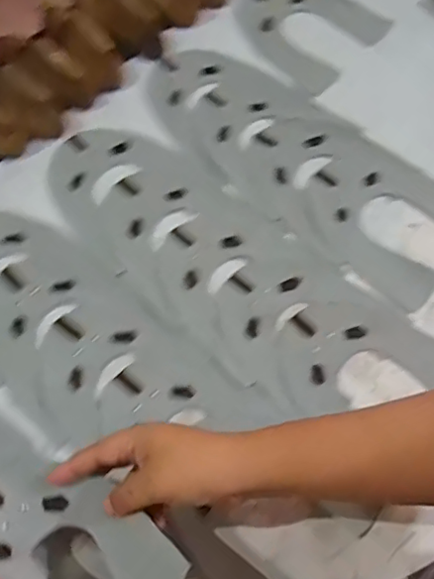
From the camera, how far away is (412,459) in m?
0.345

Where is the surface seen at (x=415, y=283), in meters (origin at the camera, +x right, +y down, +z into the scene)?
(0.193, -0.006, 0.557)

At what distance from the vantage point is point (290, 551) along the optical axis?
1.474 ft

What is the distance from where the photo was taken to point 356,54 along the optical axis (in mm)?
687

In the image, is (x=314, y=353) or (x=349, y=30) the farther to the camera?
(x=349, y=30)

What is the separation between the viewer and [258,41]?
70.4 cm

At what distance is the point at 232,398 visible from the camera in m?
0.506

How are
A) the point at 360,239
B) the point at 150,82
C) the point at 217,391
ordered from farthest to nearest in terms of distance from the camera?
1. the point at 150,82
2. the point at 360,239
3. the point at 217,391

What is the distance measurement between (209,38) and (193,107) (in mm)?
107

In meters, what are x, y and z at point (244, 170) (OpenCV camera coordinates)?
(0.029, -0.124, 0.619)

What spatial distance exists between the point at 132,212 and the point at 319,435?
1.075 feet

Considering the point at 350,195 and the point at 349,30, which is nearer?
the point at 350,195

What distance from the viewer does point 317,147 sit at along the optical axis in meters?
0.631

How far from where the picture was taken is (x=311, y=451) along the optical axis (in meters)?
0.356

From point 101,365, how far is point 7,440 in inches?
3.94

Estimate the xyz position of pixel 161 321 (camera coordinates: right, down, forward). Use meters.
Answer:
(-0.051, 0.031, 0.538)

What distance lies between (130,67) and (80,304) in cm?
29.9

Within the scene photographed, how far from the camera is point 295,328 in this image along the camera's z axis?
0.536 m

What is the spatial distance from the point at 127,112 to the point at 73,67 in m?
0.070

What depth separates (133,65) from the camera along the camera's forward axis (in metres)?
0.685

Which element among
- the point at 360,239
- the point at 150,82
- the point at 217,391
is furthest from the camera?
the point at 150,82

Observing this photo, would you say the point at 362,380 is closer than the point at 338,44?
Yes

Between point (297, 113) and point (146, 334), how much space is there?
11.97 inches
